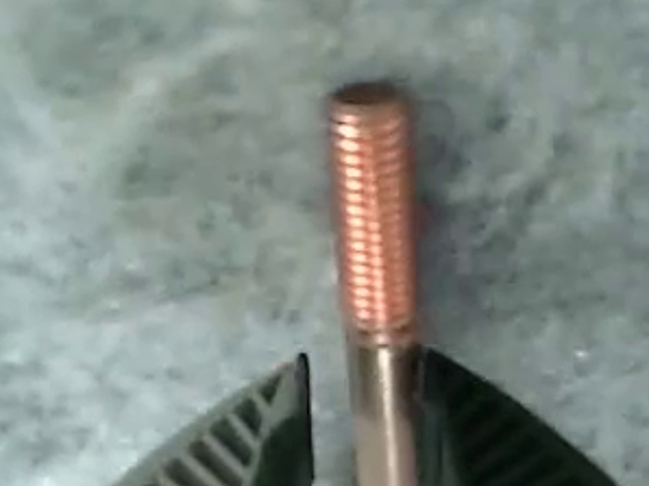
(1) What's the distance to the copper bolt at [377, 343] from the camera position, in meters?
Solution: Estimated at 0.125 m.
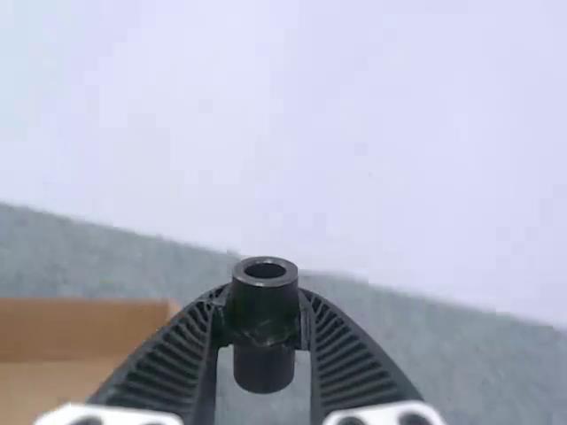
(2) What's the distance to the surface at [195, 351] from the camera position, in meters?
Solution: Estimated at 0.091 m.
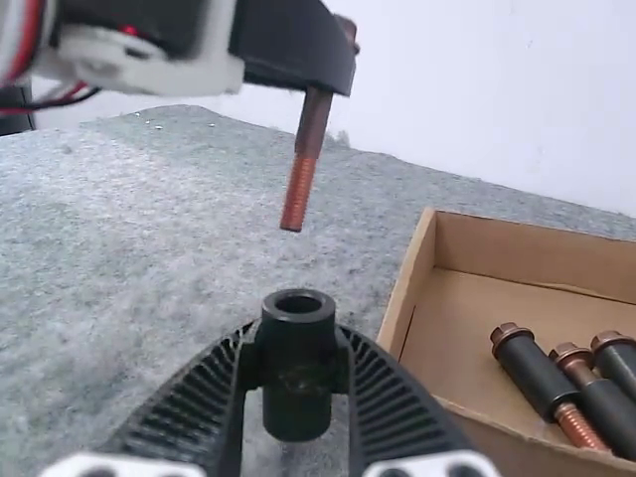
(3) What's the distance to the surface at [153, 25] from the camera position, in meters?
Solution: Estimated at 0.089 m.
